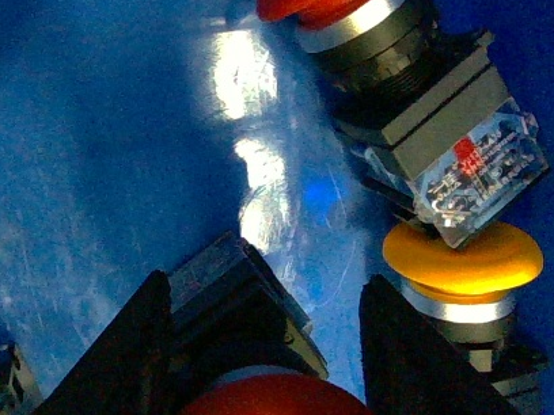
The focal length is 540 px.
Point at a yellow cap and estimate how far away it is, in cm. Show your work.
Pixel: (501, 261)
Edge pixels: (389, 263), (542, 261)
Size in the image = √((542 - 389)² + (263 - 261)²) = 153 px
Real size ≈ 3.5 cm
Distance = focal length × real size / size in the image = 540 × 3.5 / 153 = 12.4 cm
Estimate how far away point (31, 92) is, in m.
0.131
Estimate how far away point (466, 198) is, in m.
0.129
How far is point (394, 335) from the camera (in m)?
0.082
